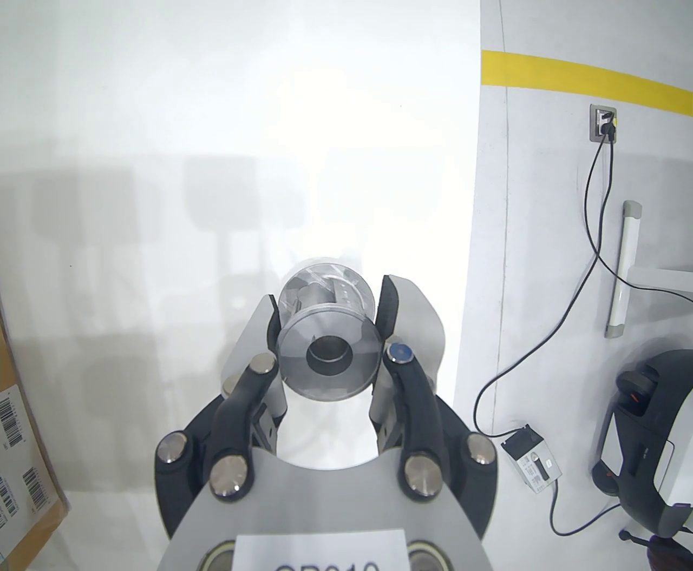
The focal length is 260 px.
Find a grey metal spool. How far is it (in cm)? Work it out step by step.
Location: (328, 351)
Edges: (280, 332), (377, 332)
Apparent size = 377 − 280 = 97 px
True size ≈ 3.7 cm
Distance from the camera = focal length × true size ÷ apparent size = 260 × 3.7 ÷ 97 = 9.9 cm
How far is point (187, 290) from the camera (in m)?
0.161
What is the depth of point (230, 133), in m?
0.145
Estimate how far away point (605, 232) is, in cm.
80.3
